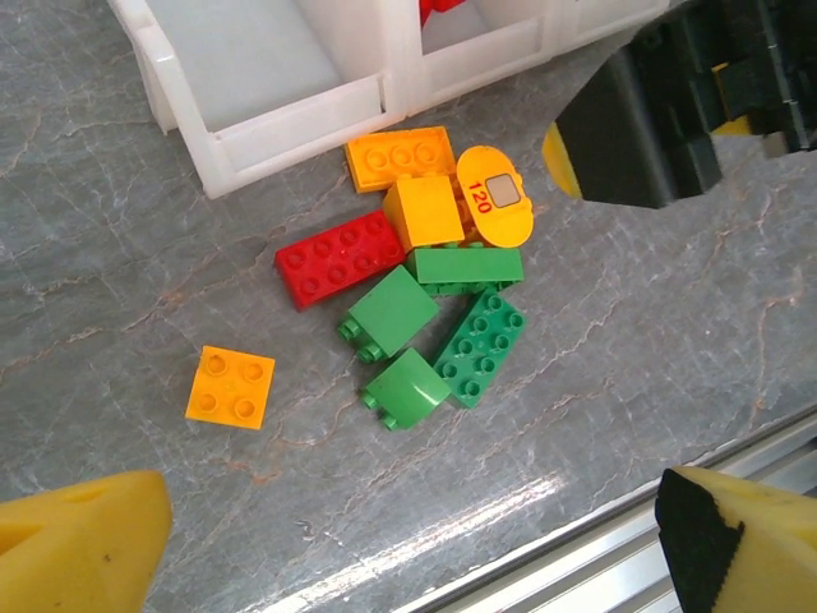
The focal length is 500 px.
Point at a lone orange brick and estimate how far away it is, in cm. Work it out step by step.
Pixel: (231, 387)
Endpoints: (222, 425), (239, 351)
Size in pixels = √((239 − 222)² + (425 − 351)²) = 76 px
Real size ≈ 3.2 cm
Depth = focal length × real size ÷ size in pixels = 500 × 3.2 ÷ 76 = 21.1 cm
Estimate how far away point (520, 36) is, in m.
0.303
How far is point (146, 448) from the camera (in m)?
0.237
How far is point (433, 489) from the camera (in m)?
0.275
